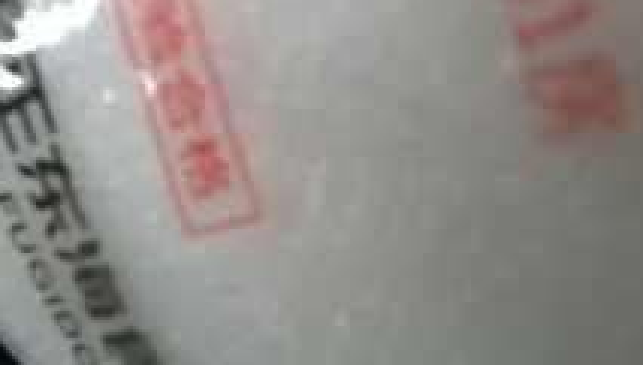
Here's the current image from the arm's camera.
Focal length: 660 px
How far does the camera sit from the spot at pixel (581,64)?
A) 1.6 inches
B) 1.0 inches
A

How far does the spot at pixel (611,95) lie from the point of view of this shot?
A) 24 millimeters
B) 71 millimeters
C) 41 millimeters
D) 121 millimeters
C

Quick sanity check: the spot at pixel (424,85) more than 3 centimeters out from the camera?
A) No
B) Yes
B

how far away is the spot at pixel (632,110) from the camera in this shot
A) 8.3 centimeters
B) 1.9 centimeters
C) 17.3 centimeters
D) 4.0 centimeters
D

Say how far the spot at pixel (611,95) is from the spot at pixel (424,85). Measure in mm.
12 millimeters

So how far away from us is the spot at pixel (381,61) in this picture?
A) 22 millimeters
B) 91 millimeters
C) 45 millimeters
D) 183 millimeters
C

